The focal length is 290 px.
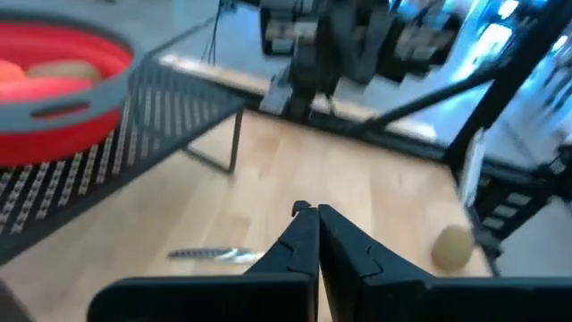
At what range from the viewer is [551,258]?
175.4cm

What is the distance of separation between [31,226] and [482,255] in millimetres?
577

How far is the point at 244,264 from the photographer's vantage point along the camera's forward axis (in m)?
0.371

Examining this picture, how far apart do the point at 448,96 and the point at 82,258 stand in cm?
65.9

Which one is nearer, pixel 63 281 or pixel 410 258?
pixel 63 281

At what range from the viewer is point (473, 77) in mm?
547

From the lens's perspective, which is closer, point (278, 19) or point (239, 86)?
point (278, 19)

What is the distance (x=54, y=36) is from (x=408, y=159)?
2.100ft

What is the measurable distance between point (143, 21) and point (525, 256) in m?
3.927

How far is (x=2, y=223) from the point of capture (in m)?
0.206

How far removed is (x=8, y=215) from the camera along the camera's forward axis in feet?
0.694

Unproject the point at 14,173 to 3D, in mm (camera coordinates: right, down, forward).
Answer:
(-229, 8, 240)

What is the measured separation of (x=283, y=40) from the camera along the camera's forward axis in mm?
290

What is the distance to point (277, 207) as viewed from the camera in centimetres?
45.6

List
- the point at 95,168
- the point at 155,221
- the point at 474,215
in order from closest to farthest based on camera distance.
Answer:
1. the point at 95,168
2. the point at 155,221
3. the point at 474,215

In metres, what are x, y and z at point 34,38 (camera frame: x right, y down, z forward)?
(-0.271, -0.134, 0.306)

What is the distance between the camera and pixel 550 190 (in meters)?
0.648

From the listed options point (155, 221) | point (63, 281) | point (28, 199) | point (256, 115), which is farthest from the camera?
point (256, 115)

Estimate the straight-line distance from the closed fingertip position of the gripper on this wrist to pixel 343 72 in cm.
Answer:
16.1

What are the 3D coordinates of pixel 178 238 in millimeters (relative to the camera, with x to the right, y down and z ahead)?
(-145, 98, 380)

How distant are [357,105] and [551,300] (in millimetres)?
791

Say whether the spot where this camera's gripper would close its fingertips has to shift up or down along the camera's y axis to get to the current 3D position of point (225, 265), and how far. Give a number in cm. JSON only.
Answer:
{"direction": "down", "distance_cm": 10.9}

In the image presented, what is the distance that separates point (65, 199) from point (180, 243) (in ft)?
0.545

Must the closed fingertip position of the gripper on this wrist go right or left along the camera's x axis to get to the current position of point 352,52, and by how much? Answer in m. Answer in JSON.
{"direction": "right", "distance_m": 0.042}

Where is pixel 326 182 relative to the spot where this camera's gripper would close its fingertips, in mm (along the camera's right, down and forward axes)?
(60, 15, 418)

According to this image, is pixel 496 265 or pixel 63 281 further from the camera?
pixel 496 265

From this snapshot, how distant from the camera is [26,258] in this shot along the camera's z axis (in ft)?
1.052
